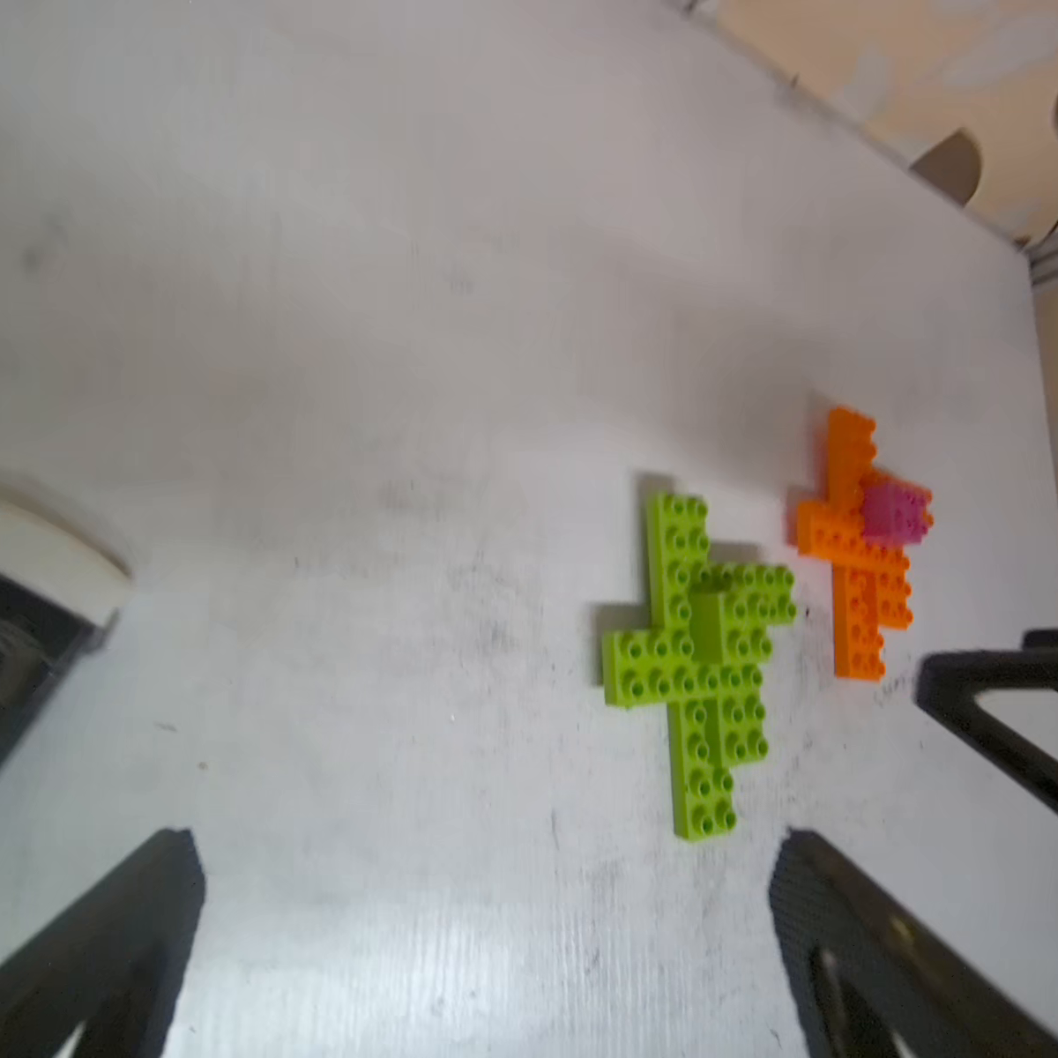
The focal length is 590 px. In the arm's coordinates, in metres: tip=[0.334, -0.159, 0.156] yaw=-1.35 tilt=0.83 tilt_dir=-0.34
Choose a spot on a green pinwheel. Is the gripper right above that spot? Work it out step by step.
Green pinwheel: at (697, 660)
Where the gripper would land: (293, 751)
Error right in the picture ≈ 0.183 m
Error up in the picture ≈ 0.029 m
Picture right, in the arm's axes = (cos(yaw), sin(yaw)) = (cos(-1.35), sin(-1.35)) = (0.219, -0.976)
Picture up, in the arm's axes = (-sin(yaw), cos(yaw)) = (0.976, 0.219)
Move = error right * picture right + error up * picture up = 0.183 * (0.219, -0.976) + 0.029 * (0.976, 0.219) = (0.068, -0.172) m
New position = tip + move = (0.334, -0.159) + (0.068, -0.172) = (0.402, -0.331) m
Length of the move = sqrt(0.068^2 + (-0.172)^2) = 0.185 m
Lined up (within 0.02 m)? 0.185 >= 0.02, so no
